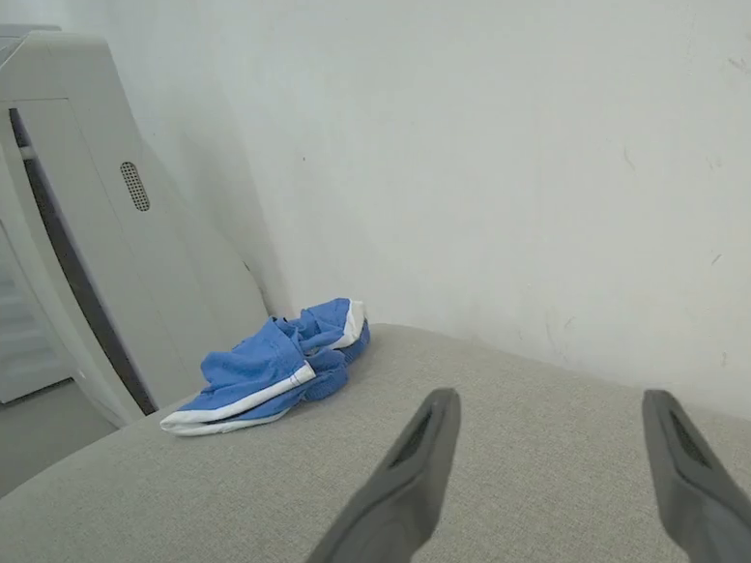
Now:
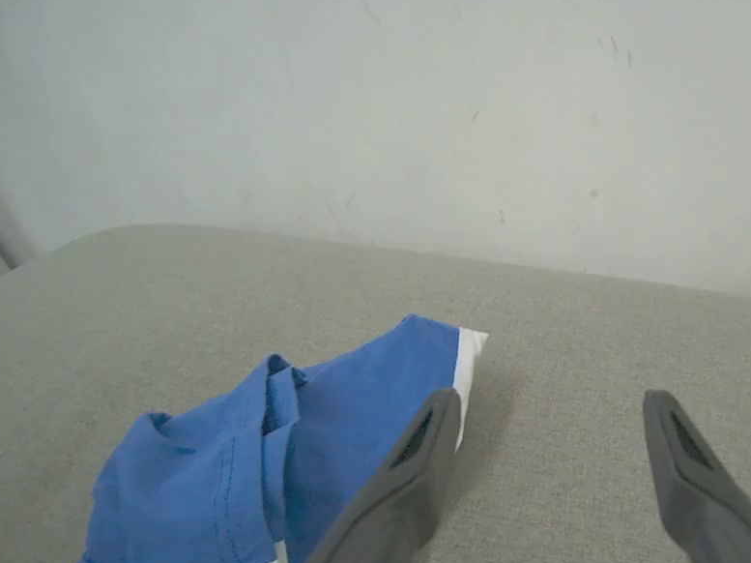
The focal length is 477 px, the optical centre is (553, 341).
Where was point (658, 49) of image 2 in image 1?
out of view
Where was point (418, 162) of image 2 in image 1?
[644, 296]
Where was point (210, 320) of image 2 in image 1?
hidden
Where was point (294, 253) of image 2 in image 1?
[519, 379]
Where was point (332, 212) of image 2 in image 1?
[547, 330]
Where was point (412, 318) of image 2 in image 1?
hidden
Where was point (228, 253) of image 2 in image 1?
[460, 370]
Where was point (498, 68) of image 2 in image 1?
out of view
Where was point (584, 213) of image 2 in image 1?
out of view
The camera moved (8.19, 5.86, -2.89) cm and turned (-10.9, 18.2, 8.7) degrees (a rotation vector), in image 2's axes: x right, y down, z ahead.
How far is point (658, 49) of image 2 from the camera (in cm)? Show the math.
In image 1: out of view, so can't triangulate
Estimated depth: about 49.2 cm
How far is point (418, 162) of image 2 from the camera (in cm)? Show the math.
In image 1: (644, 296)
Lens distortion: small
Without the rotation = (644, 296) rotated by (10.9, -18.2, -8.7) degrees = (476, 200)
Shift in x = 476 - 418 = 58 px
Pixels from centre = 476 - 553 = -77 px
Depth = (focal length * move right - pixels from centre * move ahead) / shift = (477 * 8.19 - (-77) * (-2.89)) / 58 = (3906.63 - 222.53) / 58 = 3684.1 / 58 = 63.5 cm
